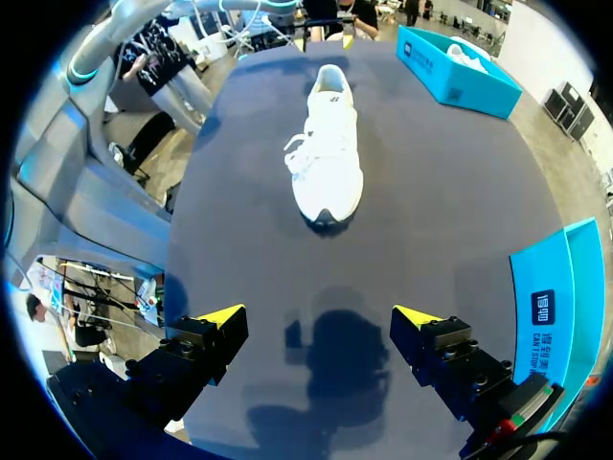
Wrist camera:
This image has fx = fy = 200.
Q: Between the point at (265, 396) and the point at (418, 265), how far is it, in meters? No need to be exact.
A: Measured in 3D, the distance from the point at (418, 265) to the point at (265, 396) is 0.30m.
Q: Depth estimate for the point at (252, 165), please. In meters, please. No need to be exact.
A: The point at (252, 165) appears at a camera distance of 0.35m.
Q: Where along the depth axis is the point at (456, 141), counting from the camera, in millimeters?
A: The point at (456, 141) lies at roughly 332mm from the camera.
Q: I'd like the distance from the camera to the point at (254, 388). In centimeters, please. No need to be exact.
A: The z-distance from the camera to the point at (254, 388) is 23cm.
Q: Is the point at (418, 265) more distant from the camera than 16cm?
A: yes
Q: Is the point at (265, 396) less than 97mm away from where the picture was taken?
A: no
